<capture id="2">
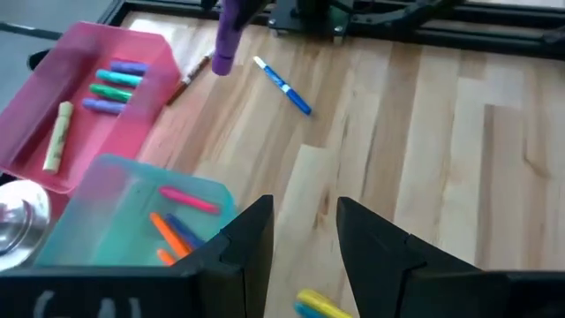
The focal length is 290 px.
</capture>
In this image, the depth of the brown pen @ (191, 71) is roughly 45 centimeters.
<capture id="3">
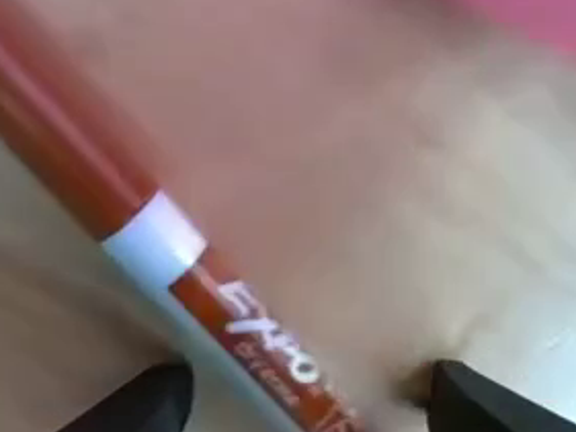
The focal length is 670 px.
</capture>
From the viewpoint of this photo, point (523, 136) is 9 centimeters away.
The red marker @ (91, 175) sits 8 centimeters from the camera.
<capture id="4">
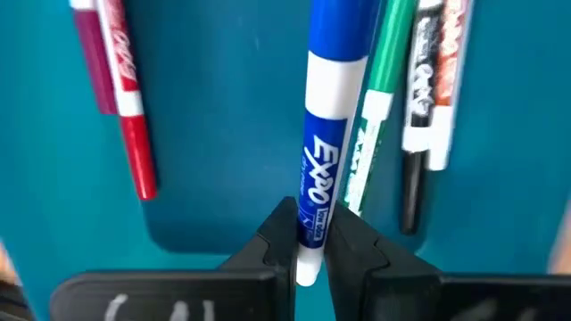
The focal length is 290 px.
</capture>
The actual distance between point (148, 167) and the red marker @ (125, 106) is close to 3 centimeters.
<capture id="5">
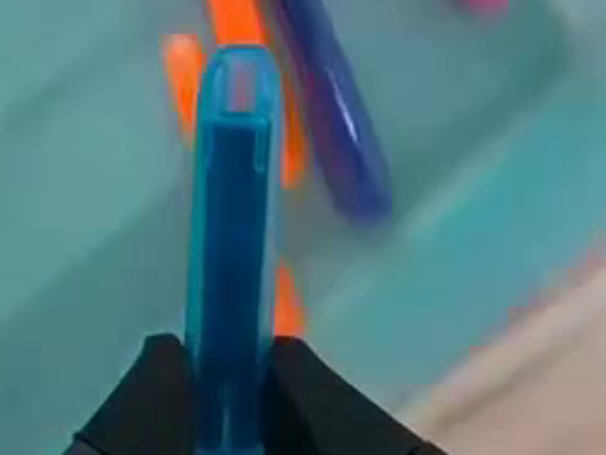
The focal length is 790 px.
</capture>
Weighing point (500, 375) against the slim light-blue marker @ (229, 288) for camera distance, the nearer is the slim light-blue marker @ (229, 288).
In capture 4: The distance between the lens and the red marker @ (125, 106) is 14 centimeters.
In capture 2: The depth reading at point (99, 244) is 37 centimeters.
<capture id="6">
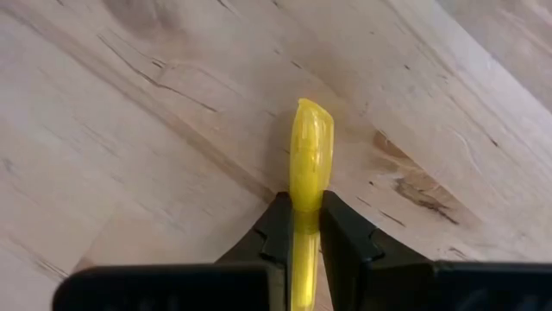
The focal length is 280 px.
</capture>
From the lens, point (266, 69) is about 8 centimeters away.
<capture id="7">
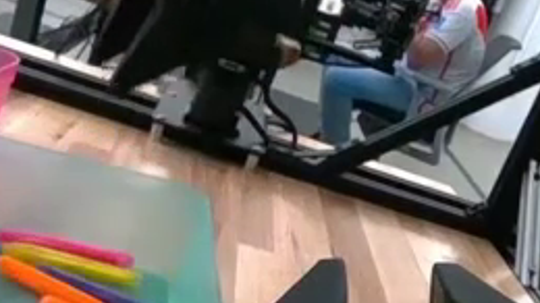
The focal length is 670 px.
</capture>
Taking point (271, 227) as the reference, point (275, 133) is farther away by 23 centimeters.
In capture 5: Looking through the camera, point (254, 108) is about 10 centimeters away.
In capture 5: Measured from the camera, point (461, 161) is 21 centimeters away.
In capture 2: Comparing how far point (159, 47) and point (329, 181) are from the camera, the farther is point (159, 47).
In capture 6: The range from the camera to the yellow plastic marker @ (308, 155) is 8 centimeters.
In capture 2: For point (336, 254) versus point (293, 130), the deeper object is point (293, 130).
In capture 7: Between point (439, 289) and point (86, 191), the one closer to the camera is point (439, 289).
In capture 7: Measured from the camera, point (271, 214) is 59 centimeters away.
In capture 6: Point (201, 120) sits 8 centimeters from the camera.
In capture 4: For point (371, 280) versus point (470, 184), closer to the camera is point (371, 280).
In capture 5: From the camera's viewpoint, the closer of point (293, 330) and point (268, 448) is point (268, 448).
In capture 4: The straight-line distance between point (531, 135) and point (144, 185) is 20 centimeters.
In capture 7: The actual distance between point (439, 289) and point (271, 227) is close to 47 centimeters.
